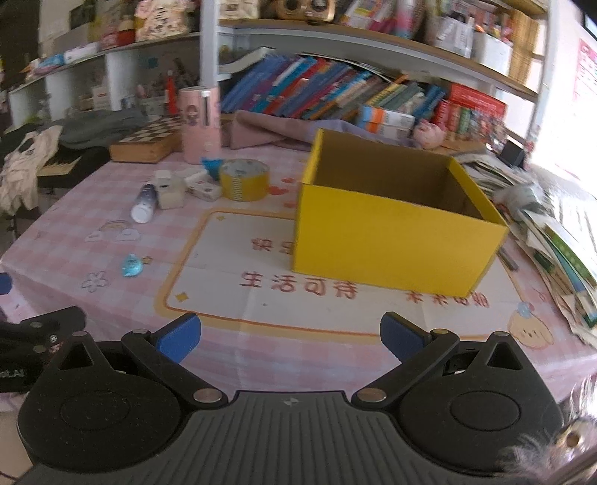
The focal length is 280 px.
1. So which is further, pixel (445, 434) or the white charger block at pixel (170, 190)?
The white charger block at pixel (170, 190).
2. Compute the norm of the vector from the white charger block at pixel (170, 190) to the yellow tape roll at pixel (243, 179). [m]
0.120 m.
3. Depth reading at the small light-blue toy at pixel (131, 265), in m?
0.304 m.
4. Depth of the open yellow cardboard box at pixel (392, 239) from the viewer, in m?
0.275 m.
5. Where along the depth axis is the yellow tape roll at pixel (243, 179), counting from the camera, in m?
0.423 m.
